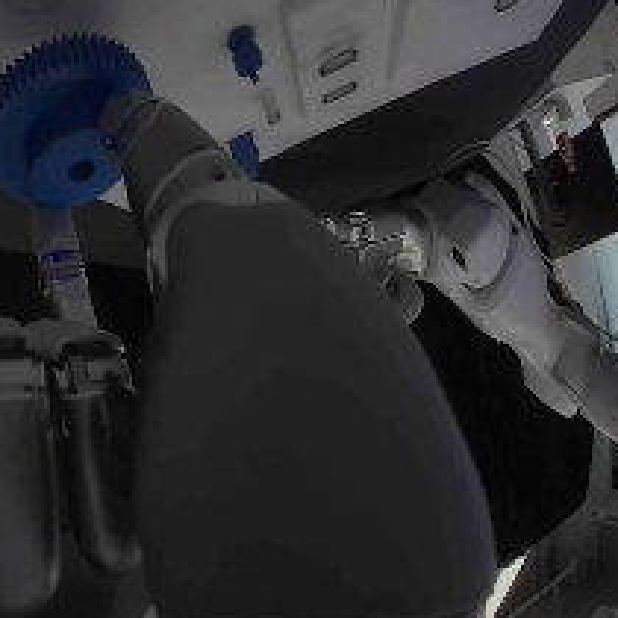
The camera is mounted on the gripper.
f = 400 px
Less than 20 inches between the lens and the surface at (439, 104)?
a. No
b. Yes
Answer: b
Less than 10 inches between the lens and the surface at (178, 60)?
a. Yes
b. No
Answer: a
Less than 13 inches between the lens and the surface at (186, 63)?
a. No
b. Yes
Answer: b
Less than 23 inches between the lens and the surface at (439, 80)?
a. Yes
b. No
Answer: a
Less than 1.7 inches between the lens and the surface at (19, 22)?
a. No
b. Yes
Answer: a
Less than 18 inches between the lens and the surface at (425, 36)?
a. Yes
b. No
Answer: a
